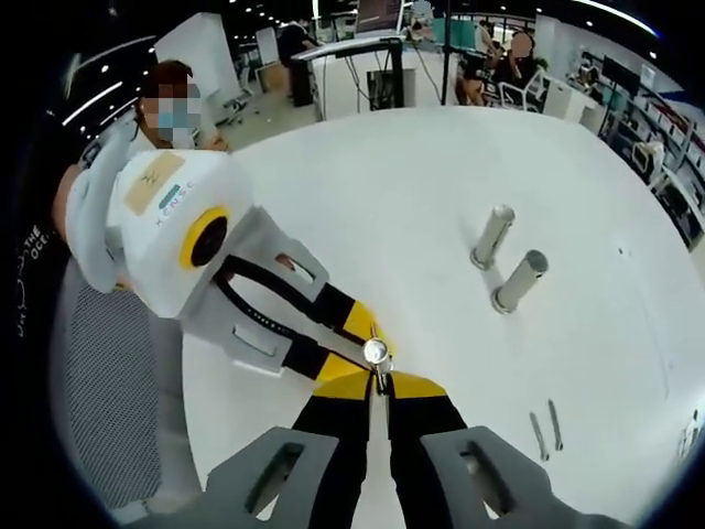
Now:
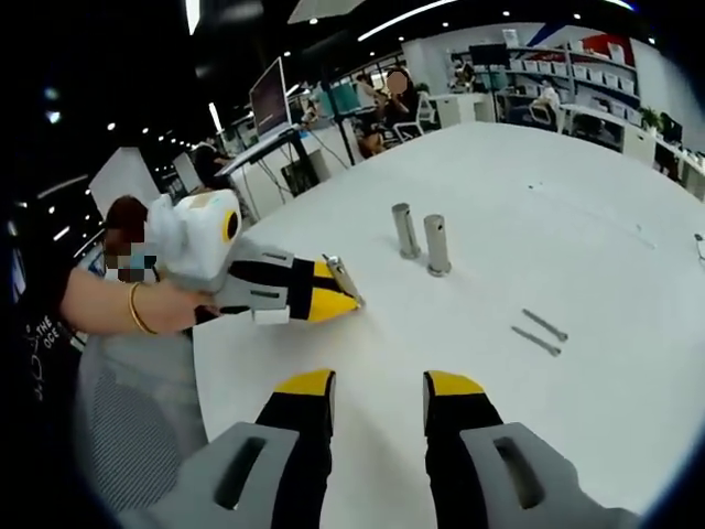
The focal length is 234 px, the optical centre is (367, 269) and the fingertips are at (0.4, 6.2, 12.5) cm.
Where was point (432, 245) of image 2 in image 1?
[516, 279]
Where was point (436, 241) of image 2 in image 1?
[523, 281]
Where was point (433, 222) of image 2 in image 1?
[537, 266]
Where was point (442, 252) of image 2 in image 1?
[519, 291]
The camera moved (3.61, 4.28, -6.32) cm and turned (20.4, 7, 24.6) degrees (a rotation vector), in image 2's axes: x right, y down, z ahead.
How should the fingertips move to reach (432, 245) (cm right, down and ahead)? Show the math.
Match in image 1: (516, 279)
Lens distortion: too large to triangulate
Estimated depth ≈ 22.1 cm
Right of the camera ≈ 6.4 cm
Down from the camera ≈ -2.3 cm
From the fingertips = (right, down, depth) - fingertips = (6.4, -2.3, 22.1) - (0.4, 6.2, 12.5) = (6.0, -8.5, 9.6) cm
Is that point where the fingertips would close? no
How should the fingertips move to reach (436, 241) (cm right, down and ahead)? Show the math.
Match in image 1: (523, 281)
Lens distortion: too large to triangulate
Estimated depth ≈ 21.5 cm
Right of the camera ≈ 6.6 cm
Down from the camera ≈ -2.6 cm
From the fingertips = (right, down, depth) - fingertips = (6.6, -2.6, 21.5) - (0.4, 6.2, 12.5) = (6.2, -8.8, 9.0) cm
Is that point where the fingertips would close? no
